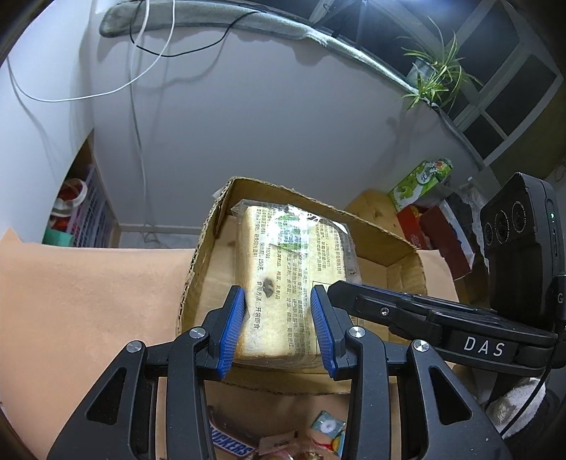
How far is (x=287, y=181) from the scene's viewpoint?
723 mm

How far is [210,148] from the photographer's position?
0.541m

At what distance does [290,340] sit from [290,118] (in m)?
0.529

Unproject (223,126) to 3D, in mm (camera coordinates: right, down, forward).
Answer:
(-140, -275, 489)

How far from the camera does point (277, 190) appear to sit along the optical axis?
20.5cm

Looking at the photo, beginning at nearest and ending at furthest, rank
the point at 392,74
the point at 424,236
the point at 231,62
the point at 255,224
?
the point at 255,224, the point at 231,62, the point at 392,74, the point at 424,236

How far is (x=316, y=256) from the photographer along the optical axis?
0.140 metres

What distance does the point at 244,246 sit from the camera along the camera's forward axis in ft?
0.438

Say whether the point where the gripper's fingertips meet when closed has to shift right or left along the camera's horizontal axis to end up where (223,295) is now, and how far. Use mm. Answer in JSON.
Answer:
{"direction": "left", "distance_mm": 52}

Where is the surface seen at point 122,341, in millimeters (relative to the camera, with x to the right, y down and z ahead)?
(-139, 95, 139)

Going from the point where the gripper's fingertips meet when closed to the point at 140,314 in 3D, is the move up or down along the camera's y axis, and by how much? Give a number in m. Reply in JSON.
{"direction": "down", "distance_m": 0.036}

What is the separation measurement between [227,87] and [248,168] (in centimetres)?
27.7

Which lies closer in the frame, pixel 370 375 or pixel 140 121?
pixel 370 375

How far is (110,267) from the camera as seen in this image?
0.535 ft

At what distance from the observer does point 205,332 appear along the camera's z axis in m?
0.076

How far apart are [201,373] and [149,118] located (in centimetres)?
56.1

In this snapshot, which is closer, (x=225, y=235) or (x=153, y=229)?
(x=225, y=235)

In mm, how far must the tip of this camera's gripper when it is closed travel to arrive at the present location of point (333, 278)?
37

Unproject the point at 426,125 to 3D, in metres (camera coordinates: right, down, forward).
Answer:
(0.489, -0.366, 0.529)

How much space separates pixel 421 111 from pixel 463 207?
68.3cm

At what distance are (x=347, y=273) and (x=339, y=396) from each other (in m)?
0.159

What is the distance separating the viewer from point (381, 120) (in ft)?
1.713

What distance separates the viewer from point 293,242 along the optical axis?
0.139 metres

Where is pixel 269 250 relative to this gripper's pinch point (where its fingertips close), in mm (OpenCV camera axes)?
(-5, -26, 1)

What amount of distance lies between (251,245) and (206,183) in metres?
0.599

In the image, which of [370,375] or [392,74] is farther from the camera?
[392,74]

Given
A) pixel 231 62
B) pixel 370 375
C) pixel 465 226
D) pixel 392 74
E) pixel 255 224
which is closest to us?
pixel 370 375
